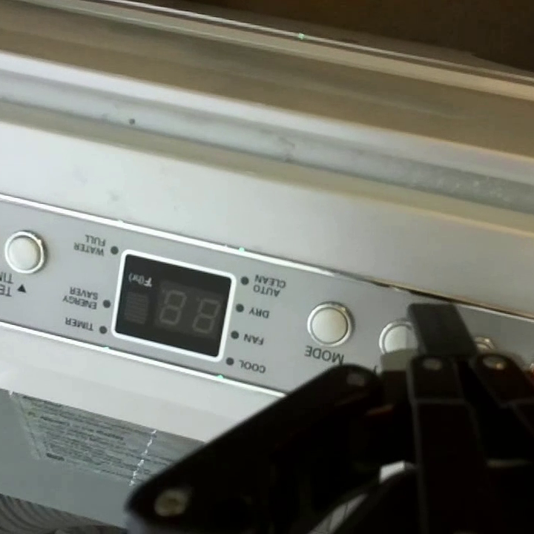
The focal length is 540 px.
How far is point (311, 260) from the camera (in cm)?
18.8
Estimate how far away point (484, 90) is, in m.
0.293
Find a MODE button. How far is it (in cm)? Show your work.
Pixel: (328, 323)
Edge pixels: (308, 325), (352, 325)
Span in the image = 352 - 308 = 44 px
Physical span ≈ 1.5 cm
Distance from the camera = focal length × physical span / span in the image = 540 × 1.5 / 44 = 18.4 cm
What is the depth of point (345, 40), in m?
0.363
